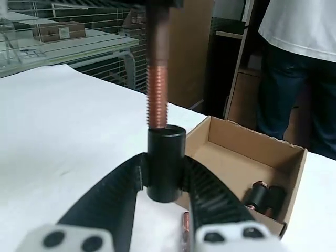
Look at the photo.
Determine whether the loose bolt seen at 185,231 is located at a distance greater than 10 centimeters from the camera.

yep

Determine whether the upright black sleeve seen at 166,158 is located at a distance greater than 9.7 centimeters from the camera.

yep

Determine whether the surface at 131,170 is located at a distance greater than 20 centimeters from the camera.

nope

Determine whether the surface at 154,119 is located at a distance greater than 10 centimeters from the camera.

yep

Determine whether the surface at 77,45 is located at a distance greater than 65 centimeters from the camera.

yep

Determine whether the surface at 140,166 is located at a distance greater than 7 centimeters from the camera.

yep

